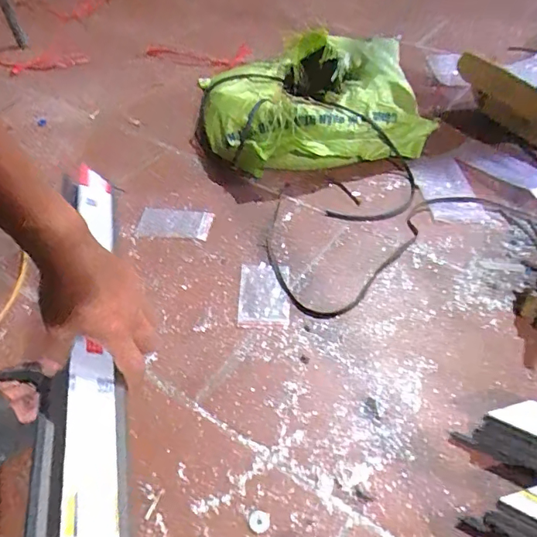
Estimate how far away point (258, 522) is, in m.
0.477
